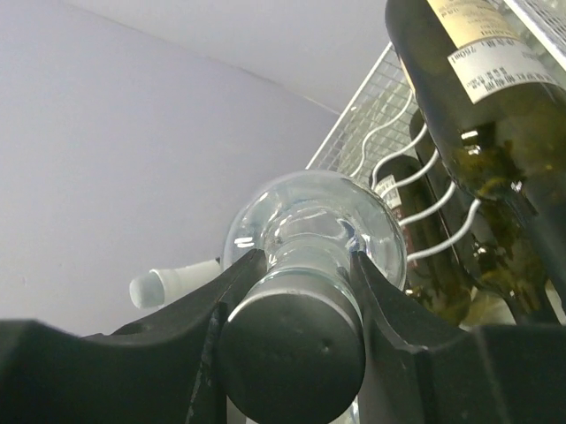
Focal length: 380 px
- I want to know how far point <551, 124> is from the camera.
- about 176 mm
- distance camera point <323, 289>
- about 90 mm
- In this image, which is closer: point <196, 360> or point <36, 128>?
- point <196, 360>
- Need the farther of point <102, 56> and point <307, 228> from the camera.
- point <102, 56>
